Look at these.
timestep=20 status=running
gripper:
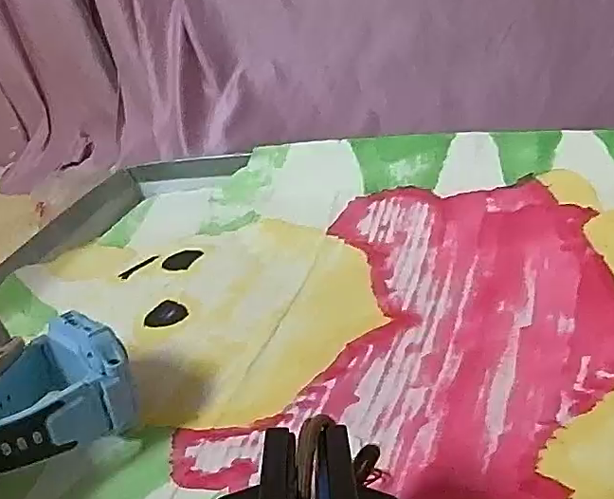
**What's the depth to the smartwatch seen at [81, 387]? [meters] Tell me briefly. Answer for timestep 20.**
0.179 metres from the camera.

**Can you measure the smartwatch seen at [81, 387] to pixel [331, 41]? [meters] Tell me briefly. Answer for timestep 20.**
Somewhere around 0.810 metres.

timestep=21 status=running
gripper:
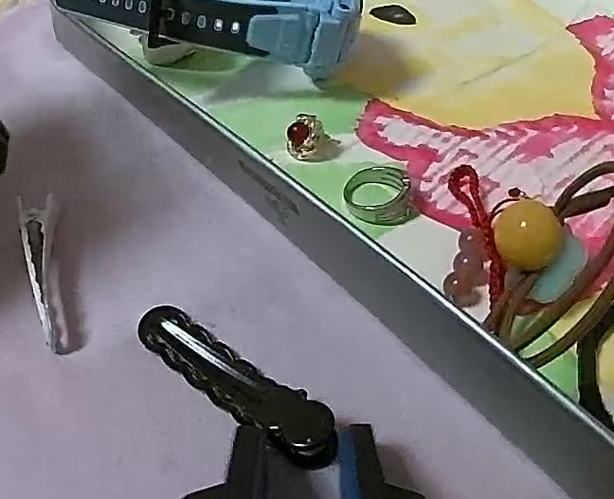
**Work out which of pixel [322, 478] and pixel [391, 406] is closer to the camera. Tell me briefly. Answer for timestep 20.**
Pixel [322, 478] is in front.

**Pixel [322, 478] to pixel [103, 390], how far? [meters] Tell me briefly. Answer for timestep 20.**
Approximately 0.110 metres.

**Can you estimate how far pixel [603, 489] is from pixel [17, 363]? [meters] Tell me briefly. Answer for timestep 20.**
~0.211 metres

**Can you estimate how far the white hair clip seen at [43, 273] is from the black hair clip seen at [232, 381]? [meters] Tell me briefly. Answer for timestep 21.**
That's roughly 0.068 metres.

